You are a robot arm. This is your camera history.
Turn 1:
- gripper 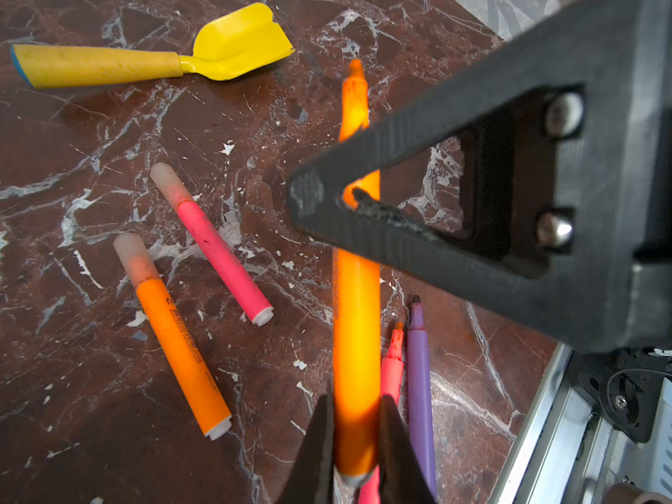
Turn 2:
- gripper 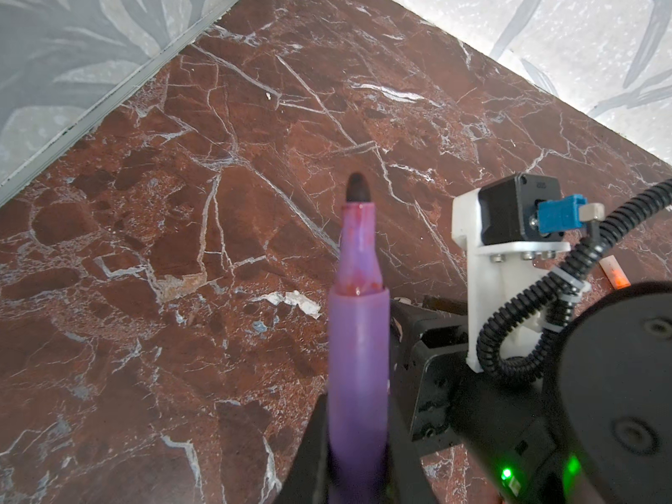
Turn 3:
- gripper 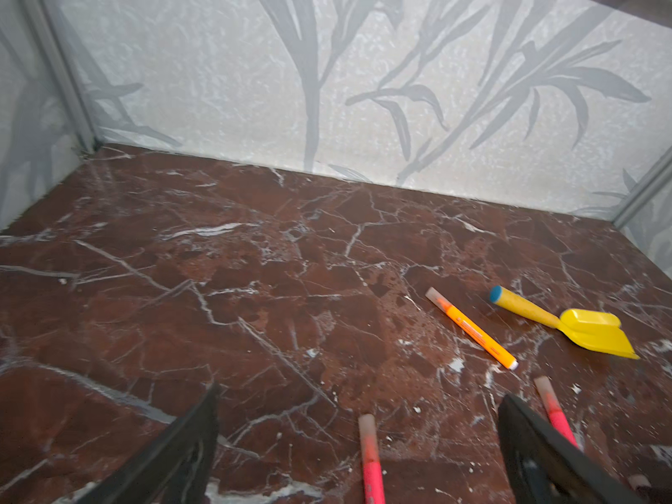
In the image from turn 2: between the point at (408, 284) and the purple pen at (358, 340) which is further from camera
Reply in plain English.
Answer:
Given the point at (408, 284) and the purple pen at (358, 340), the farther one from the lens is the point at (408, 284).
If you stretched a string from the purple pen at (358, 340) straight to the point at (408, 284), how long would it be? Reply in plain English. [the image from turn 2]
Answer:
The distance of the purple pen at (358, 340) from the point at (408, 284) is about 21.0 centimetres.
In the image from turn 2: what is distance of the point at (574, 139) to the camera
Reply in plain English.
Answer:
Measured from the camera, the point at (574, 139) is 41.0 centimetres away.
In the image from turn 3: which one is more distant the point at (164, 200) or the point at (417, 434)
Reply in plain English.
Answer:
Between the point at (164, 200) and the point at (417, 434), the more distant from the lens is the point at (164, 200).
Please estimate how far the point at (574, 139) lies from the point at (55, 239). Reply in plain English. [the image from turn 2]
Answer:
The 3D distance between the point at (574, 139) and the point at (55, 239) comes to 62.4 centimetres.
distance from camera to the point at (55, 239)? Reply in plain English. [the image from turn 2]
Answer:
The camera sees the point at (55, 239) at a depth of 22.2 centimetres.
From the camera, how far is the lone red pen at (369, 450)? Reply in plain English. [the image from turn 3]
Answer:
The photo places the lone red pen at (369, 450) at a depth of 25.0 centimetres.
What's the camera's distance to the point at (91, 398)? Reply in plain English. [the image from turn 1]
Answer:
The estimated depth of the point at (91, 398) from the camera is 17.5 centimetres.
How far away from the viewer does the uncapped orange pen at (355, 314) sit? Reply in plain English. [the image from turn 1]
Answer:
From where the picture was taken, the uncapped orange pen at (355, 314) is about 8.3 centimetres away.
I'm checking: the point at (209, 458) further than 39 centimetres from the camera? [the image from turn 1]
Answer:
No.
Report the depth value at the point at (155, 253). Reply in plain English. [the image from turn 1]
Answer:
The z-distance from the camera to the point at (155, 253) is 20.9 centimetres.
